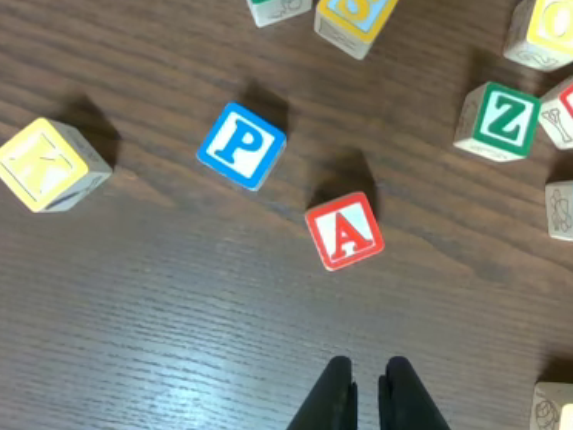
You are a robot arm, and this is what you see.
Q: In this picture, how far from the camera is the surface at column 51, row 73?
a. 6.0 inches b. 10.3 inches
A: b
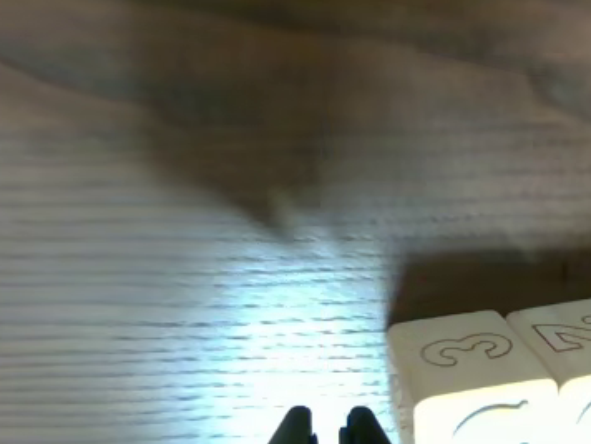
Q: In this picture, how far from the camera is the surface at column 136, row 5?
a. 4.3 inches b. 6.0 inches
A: a
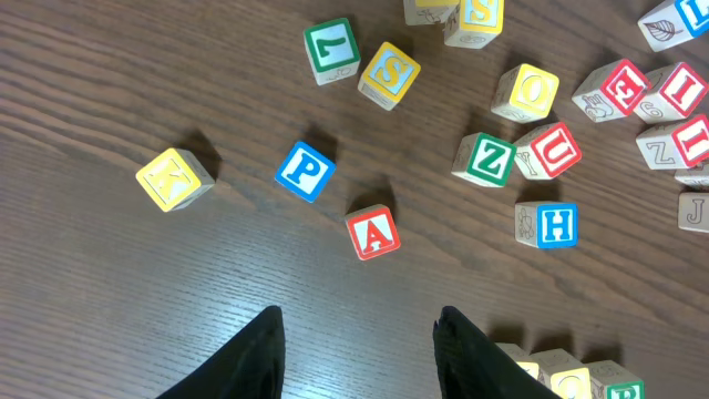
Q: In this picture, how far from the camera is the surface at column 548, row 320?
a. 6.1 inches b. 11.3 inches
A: b
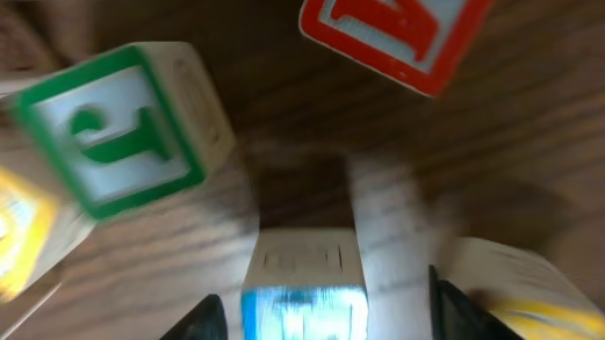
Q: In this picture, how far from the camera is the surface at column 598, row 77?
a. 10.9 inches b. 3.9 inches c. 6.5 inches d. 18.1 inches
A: b
